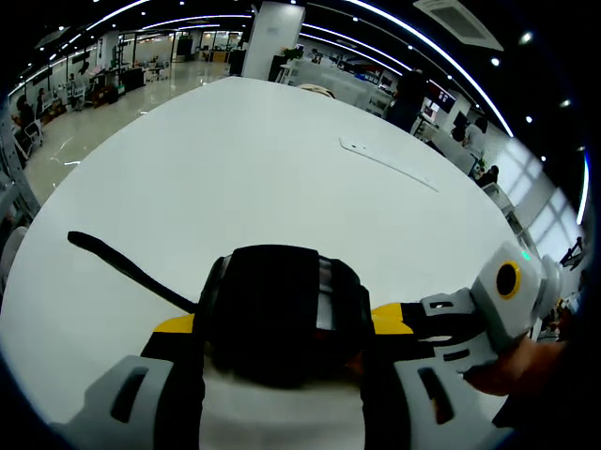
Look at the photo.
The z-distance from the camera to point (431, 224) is 29 cm.
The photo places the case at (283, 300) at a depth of 7 cm.
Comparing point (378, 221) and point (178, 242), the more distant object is point (378, 221).
